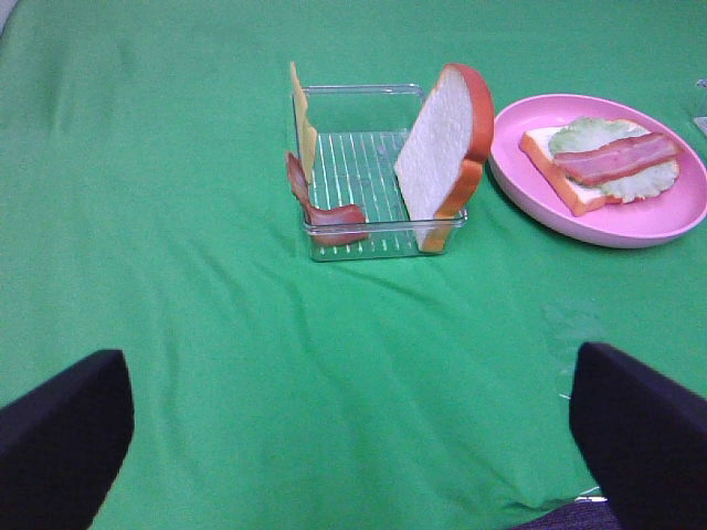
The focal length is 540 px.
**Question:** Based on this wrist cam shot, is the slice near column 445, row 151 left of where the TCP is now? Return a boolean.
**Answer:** false

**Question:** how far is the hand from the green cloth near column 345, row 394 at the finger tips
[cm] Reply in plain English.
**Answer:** Straight-line range from the fingertips to the green cloth: 27.6 cm.

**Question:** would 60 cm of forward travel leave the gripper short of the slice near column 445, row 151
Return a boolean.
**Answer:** false

